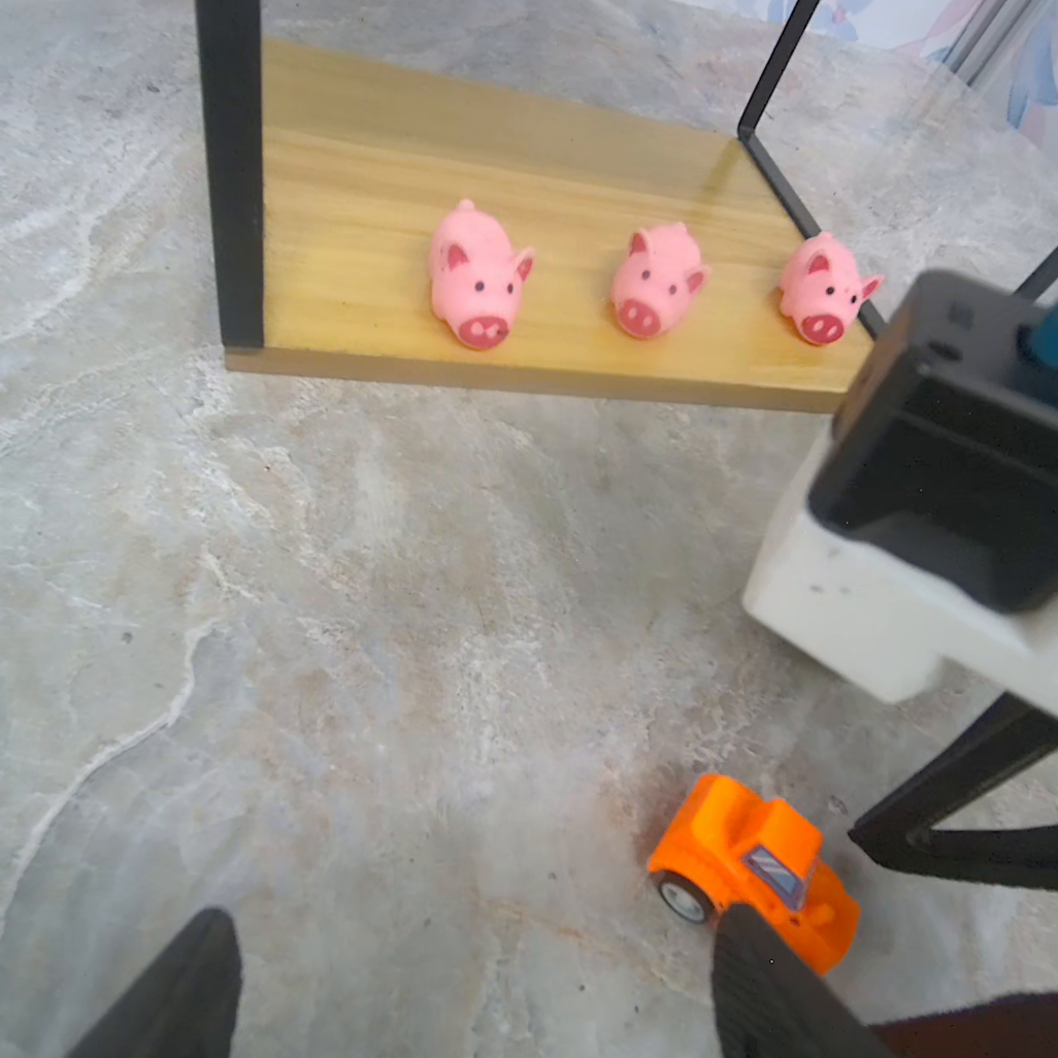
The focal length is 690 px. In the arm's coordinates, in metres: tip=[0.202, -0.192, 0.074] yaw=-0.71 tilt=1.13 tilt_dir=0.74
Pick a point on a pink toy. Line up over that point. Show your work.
Pink toy: at (483, 273)
Where the gripper would land: (392, 1001)
Offset right in the image ~ 0.011 m
Offset up in the image ~ 0.187 m
Image right, in the arm's axes = (cos(yaw), sin(yaw)) = (cos(-0.71), sin(-0.71)) = (0.758, -0.652)
Image up, in the arm's axes = (-sin(yaw), cos(yaw)) = (0.652, 0.758)
Move = offset right * image right + offset up * image up = 0.011 * (0.758, -0.652) + 0.187 * (0.652, 0.758) = (0.130, 0.135) m
New position = tip + move = (0.202, -0.192) + (0.130, 0.135) = (0.332, -0.057) m
Distance to move = sqrt(0.130**2 + 0.135**2) = 0.187 m
Lined up to begin with (within 0.02 m)? 0.187 >= 0.02, so no
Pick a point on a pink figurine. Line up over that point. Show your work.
Pink figurine: at (826, 290)
Where the gripper would land: (392, 1001)
Offset right in the image ~ 0.161 m
Offset up in the image ~ 0.236 m
Image right, in the arm's axes = (cos(yaw), sin(yaw)) = (cos(-0.71), sin(-0.71)) = (0.758, -0.652)
Image up, in the arm's axes = (-sin(yaw), cos(yaw)) = (0.652, 0.758)
Move = offset right * image right + offset up * image up = 0.161 * (0.758, -0.652) + 0.236 * (0.652, 0.758) = (0.276, 0.074) m
New position = tip + move = (0.202, -0.192) + (0.276, 0.074) = (0.478, -0.118) m
Distance to move = sqrt(0.276**2 + 0.074**2) = 0.286 m
Lined up to begin with (within 0.02 m)? 0.286 >= 0.02, so no
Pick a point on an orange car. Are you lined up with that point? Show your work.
Orange car: at (736, 849)
Where the gripper would land: (392, 1001)
Offset right in the image ~ 0.072 m
Offset up in the image ~ 0.025 m
Image right, in the arm's axes = (cos(yaw), sin(yaw)) = (cos(-0.71), sin(-0.71)) = (0.758, -0.652)
Image up, in the arm's axes = (-sin(yaw), cos(yaw)) = (0.652, 0.758)
Move = offset right * image right + offset up * image up = 0.072 * (0.758, -0.652) + 0.025 * (0.652, 0.758) = (0.071, -0.028) m
New position = tip + move = (0.202, -0.192) + (0.071, -0.028) = (0.273, -0.220) m
Distance to move = sqrt(0.071**2 + (-0.028)**2) = 0.076 m
Lined up (within 0.02 m)? 0.076 >= 0.02, so no
